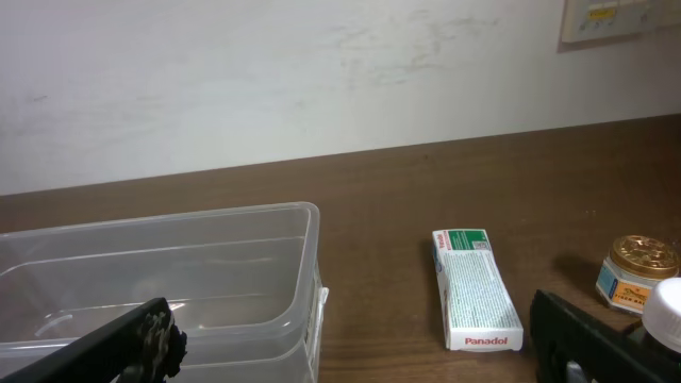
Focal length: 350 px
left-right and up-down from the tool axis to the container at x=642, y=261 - 22.2 centimetres to the right and 8.0 centimetres down
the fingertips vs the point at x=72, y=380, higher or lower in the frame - higher
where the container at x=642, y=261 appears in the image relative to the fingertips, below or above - above
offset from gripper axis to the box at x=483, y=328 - 10.5 centimetres to the right and 12.3 centimetres down
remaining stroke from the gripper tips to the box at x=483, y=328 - 11.3 centimetres
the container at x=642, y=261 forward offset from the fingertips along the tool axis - 13.6 centimetres
